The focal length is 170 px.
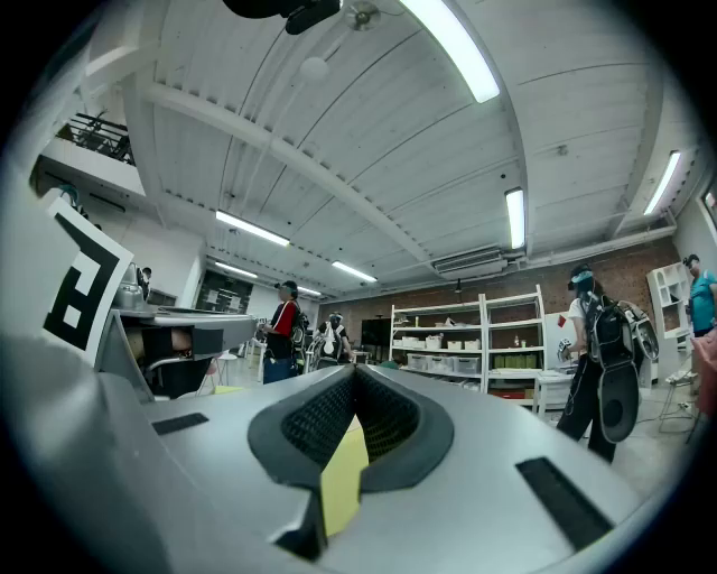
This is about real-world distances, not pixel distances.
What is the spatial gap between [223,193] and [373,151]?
232.5 centimetres

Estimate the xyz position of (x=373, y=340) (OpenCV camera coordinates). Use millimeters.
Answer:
(420, 1561, 4527)

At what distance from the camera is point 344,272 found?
4.773 m

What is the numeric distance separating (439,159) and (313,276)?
4533 millimetres

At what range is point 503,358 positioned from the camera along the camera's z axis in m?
2.241

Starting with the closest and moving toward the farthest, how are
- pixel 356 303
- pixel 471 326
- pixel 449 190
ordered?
pixel 449 190 → pixel 471 326 → pixel 356 303

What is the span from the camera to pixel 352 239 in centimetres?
313.7

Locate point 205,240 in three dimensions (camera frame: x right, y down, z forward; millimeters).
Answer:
(-3923, -1109, 3414)

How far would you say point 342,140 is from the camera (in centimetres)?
141.1

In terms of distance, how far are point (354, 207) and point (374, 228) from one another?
2.410 ft

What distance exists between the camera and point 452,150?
1338mm

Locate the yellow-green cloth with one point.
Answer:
(342, 478)

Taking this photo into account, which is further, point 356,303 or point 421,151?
point 356,303

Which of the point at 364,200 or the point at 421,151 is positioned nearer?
the point at 421,151

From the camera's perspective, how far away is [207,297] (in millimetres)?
4301

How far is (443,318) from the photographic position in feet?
11.745

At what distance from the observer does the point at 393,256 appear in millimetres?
3589

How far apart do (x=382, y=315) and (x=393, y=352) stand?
1.141 m
